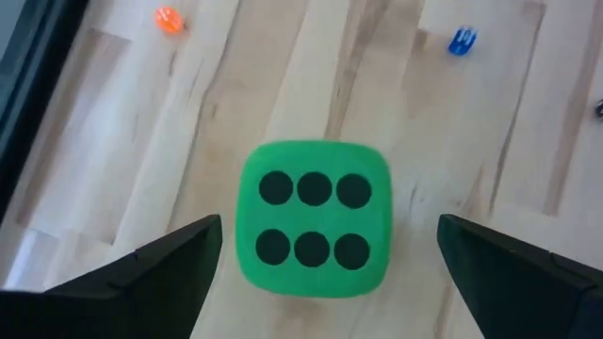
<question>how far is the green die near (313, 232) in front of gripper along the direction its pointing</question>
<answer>3.2 centimetres</answer>
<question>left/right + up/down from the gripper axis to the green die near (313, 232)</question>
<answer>left by 0.6 centimetres and down by 2.2 centimetres</answer>
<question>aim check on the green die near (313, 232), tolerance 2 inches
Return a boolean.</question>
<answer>true</answer>
